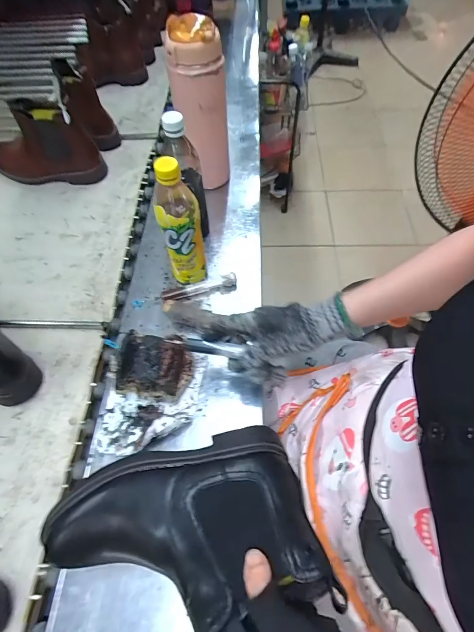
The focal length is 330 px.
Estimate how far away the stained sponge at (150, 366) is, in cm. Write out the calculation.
Endpoints: (116, 366), (194, 366)
Actual span ~ 10.7 cm
Span in pixels = 194 - 116 = 78 px
Distance = focal length * actual span / span in pixels = 330 * 10.7 / 78 = 45.3 cm
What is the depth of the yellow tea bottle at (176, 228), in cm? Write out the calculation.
Endpoints: (162, 156), (194, 284)
Actual span ~ 19.8 cm
Span in pixels = sqrt((194 - 162)**2 + (284 - 156)**2) = 132 px
Distance = focal length * actual span / span in pixels = 330 * 19.8 / 132 = 49.5 cm
